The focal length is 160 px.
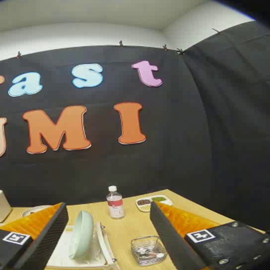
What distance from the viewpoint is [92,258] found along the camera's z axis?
0.298 m

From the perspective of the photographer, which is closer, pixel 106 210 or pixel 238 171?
pixel 106 210

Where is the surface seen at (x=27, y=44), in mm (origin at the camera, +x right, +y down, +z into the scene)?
(-702, -780, 793)

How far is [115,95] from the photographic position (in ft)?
2.723

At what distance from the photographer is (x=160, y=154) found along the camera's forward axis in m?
0.886

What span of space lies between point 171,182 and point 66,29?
1.435 meters

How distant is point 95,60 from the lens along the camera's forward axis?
814 millimetres

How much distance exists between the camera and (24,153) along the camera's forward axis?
0.670 m

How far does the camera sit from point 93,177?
76.4cm

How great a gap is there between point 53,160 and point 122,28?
49.96 inches

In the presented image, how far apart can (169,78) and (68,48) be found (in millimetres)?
638

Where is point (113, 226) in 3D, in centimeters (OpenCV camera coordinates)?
(-6.5, 38.5, 50.6)

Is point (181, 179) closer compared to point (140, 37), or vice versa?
point (181, 179)

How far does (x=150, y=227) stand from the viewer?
1.578 ft

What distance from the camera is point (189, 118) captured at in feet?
3.110

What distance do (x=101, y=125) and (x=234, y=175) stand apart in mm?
844

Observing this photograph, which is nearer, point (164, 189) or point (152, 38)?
point (164, 189)
